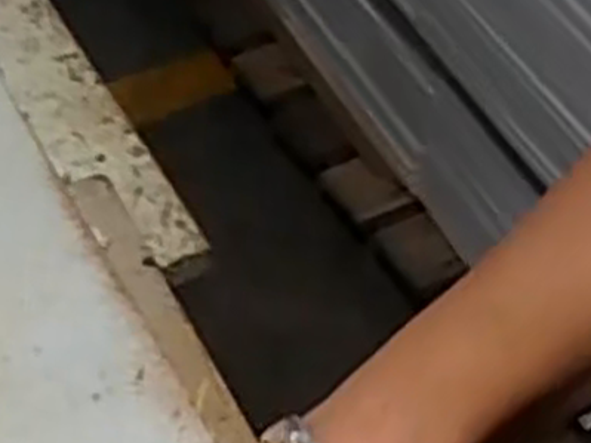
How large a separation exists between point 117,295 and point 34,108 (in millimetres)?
136

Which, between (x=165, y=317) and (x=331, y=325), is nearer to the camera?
(x=165, y=317)

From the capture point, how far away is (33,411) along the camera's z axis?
463mm

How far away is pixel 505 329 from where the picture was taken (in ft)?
1.105

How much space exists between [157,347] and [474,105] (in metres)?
0.931

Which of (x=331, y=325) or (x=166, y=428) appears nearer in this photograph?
(x=166, y=428)

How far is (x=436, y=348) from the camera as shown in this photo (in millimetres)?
335

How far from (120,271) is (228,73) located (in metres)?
1.341

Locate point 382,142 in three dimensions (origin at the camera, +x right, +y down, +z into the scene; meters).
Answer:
(0.119, -0.109, 1.649)

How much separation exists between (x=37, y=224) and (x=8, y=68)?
0.123m

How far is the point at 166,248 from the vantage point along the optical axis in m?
0.539

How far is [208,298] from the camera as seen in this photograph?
1.575 m

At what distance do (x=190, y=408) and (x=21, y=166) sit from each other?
0.161m

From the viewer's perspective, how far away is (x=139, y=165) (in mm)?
570

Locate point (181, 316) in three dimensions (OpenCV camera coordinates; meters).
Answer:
(-0.049, 0.040, 0.500)

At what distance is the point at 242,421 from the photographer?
1.540ft

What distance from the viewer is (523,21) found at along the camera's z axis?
1.188 meters

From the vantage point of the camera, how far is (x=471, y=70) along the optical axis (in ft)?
4.253

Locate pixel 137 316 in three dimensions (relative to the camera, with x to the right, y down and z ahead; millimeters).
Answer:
(-68, 40, 497)

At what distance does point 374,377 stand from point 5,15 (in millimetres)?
395
